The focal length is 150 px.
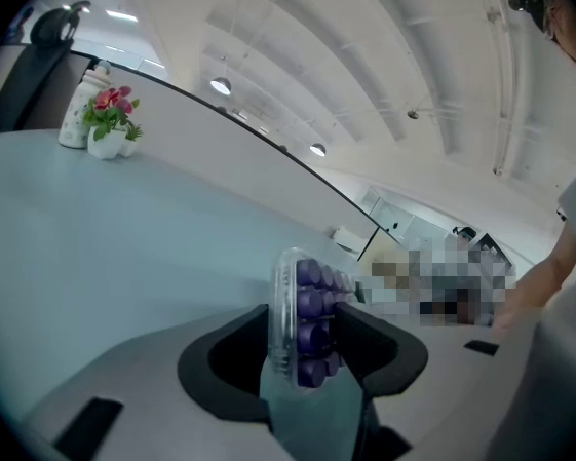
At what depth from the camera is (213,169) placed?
519 millimetres

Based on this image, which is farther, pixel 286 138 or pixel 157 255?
pixel 286 138

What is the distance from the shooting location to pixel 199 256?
0.201 metres

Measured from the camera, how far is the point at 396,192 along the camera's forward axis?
10.633 ft

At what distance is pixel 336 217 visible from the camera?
87.9 cm

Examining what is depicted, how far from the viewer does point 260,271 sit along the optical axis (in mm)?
260

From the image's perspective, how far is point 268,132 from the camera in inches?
213.79

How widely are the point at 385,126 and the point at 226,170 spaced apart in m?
4.355

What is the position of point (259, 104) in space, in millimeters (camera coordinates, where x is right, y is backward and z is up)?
(-1180, -4923, 4798)

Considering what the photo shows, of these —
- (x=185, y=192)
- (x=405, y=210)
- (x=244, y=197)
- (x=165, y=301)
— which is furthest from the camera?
(x=405, y=210)

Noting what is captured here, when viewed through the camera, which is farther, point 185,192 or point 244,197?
point 244,197

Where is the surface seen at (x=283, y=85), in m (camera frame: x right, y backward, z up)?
(-0.199, -3.419, 4.076)

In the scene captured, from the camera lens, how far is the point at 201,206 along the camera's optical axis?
333 mm

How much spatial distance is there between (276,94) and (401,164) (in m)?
4.285

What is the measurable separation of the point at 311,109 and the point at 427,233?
5209mm

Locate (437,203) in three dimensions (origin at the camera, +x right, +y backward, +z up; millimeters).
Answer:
(3144, -2404, 568)

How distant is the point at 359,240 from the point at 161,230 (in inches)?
42.04

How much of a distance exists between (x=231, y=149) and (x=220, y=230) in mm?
374

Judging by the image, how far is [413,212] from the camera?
4131 millimetres

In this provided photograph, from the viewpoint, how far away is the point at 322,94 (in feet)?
10.627

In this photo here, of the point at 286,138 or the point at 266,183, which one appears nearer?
the point at 266,183

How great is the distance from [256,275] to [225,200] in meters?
0.300

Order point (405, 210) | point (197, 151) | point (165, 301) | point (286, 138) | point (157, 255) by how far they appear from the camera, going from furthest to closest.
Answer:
point (286, 138) > point (405, 210) > point (197, 151) > point (157, 255) > point (165, 301)
